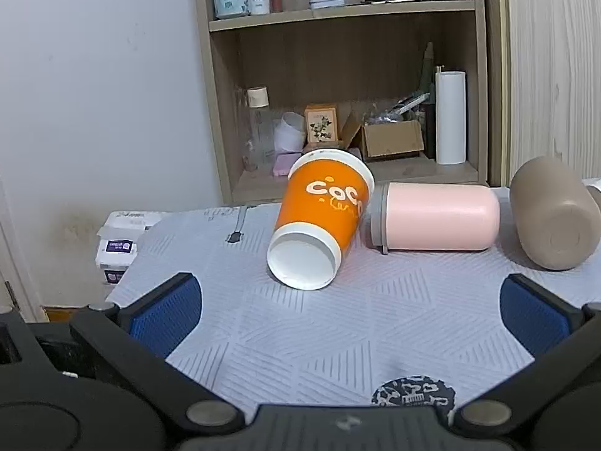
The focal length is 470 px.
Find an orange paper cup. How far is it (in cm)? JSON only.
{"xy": [319, 221], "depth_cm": 38.0}
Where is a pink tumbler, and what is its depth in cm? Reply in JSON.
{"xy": [437, 217], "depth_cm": 40.6}
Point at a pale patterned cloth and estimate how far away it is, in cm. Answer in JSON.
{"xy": [403, 321], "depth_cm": 33.2}
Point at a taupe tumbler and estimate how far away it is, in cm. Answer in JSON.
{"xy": [556, 222], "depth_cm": 35.2}
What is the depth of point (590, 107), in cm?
74.3
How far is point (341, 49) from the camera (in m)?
1.03
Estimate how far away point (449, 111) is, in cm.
86.5
